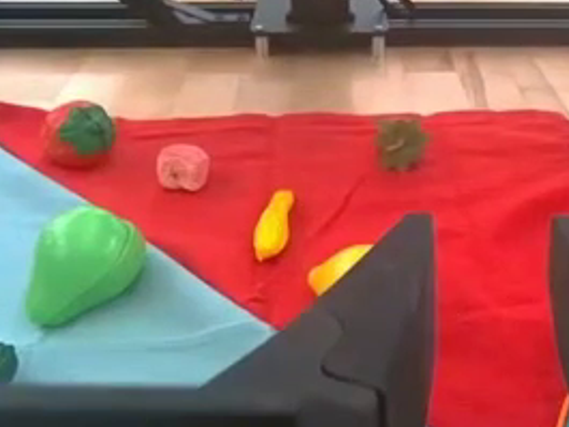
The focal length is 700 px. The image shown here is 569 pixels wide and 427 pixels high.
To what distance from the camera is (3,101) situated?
56.2 centimetres

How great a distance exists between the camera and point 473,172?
46.3 cm

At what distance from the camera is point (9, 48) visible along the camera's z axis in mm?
698

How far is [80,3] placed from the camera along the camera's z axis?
28.26 inches

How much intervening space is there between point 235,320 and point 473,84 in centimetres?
33.4

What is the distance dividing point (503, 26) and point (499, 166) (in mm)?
242

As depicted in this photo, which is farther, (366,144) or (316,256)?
(366,144)

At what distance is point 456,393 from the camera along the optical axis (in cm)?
31.3

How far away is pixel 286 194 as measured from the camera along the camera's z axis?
441 millimetres

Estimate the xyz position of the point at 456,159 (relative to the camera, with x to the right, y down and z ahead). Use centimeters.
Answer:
(12.0, -3.7, 47.8)

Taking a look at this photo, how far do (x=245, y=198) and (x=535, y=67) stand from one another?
32.2 centimetres

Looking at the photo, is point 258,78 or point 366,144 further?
point 258,78

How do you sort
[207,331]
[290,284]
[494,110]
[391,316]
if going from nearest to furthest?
[391,316] → [207,331] → [290,284] → [494,110]

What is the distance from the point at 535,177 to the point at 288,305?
0.650 ft

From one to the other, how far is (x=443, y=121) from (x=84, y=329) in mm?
294

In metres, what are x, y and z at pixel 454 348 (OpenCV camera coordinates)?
(0.082, 0.065, 0.336)

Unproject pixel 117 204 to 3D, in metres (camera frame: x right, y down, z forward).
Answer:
(-0.098, -0.006, 0.453)

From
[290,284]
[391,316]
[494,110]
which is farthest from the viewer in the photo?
[494,110]

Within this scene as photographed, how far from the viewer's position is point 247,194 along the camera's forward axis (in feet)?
1.499

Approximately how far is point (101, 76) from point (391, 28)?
0.263 metres

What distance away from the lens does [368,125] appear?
52.2cm

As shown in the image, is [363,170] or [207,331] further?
[363,170]

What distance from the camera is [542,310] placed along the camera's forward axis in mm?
350
